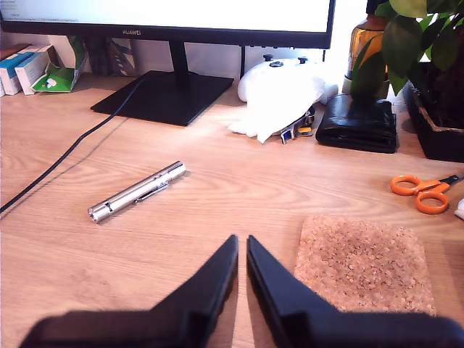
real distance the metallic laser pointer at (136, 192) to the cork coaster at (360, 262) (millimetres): 224
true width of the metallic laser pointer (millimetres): 19
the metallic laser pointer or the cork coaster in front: cork coaster
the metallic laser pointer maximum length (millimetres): 112
